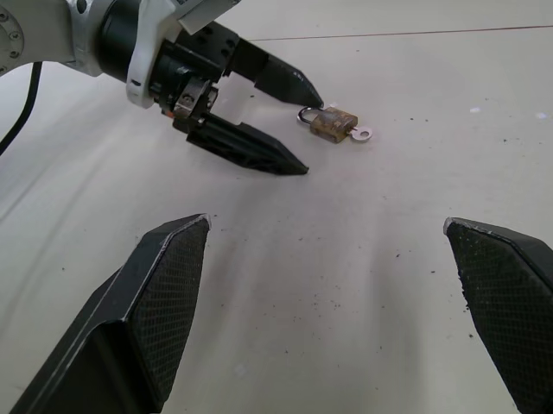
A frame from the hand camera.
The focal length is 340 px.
(1) Check whether the padlock at (333, 124) lies at a greater depth than pixel (512, 185). Return a boolean.
Solution: True
(2) Tell me which of pixel (373, 353) and pixel (173, 348) is more distant from the lens.
Solution: Pixel (373, 353).
(3) Ranking pixel (73, 52) and pixel (291, 127) by distance from the camera, which comes out farther?
Solution: Pixel (291, 127).
(4) Depth of pixel (300, 247) from the viewer in millimetres?
Solution: Around 178 mm.
(5) What is the distance between the camera and pixel (73, 18) in millimetres?
Solution: Around 174 mm.
